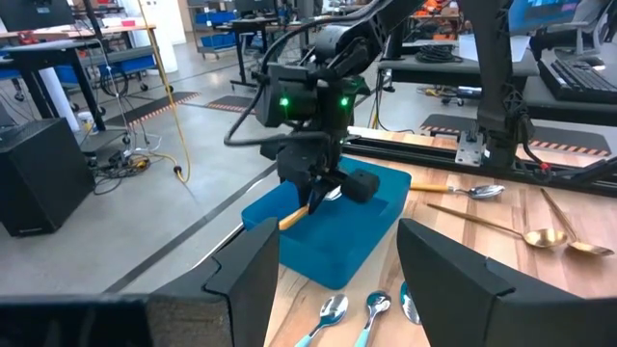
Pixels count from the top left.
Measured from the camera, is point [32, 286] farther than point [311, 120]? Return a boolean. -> true
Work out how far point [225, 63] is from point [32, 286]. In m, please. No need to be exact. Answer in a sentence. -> It's about 5.2 m.
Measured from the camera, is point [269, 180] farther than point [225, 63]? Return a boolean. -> false
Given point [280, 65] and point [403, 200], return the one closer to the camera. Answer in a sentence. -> It's point [280, 65].
